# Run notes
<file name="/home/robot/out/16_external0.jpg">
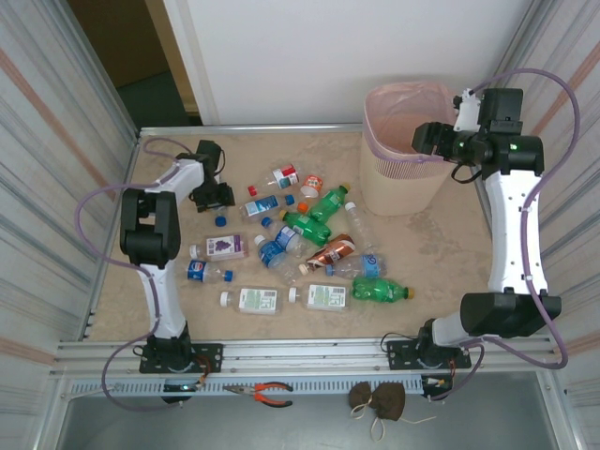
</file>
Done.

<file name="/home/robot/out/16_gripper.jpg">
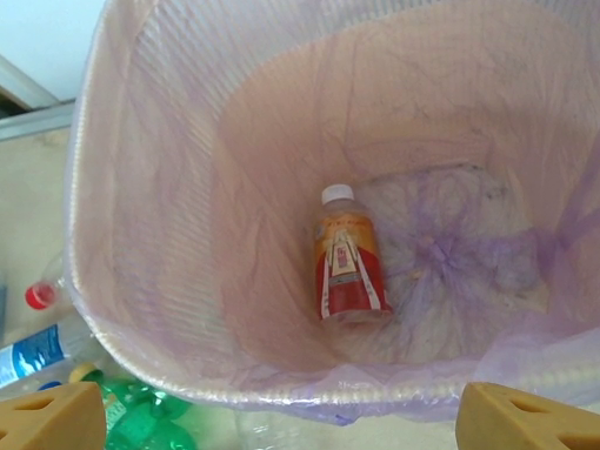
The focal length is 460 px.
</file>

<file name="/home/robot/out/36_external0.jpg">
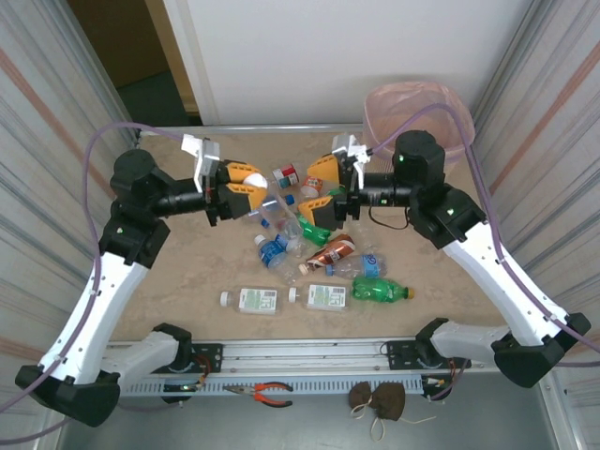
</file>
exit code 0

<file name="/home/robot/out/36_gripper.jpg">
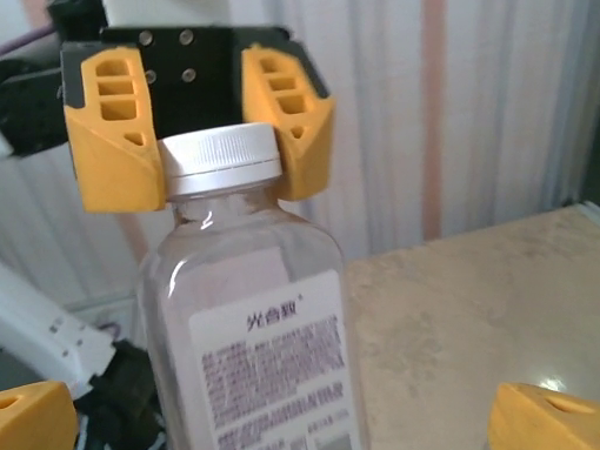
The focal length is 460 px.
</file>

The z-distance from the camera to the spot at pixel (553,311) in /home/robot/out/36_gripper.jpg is 64.7 centimetres.
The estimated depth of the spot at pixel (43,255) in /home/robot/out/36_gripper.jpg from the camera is 75.1 centimetres.
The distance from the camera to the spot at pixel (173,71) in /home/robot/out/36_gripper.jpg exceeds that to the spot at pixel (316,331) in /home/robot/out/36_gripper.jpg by 3.9 centimetres.
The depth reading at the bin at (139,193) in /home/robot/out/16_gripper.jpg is 22.6 centimetres.
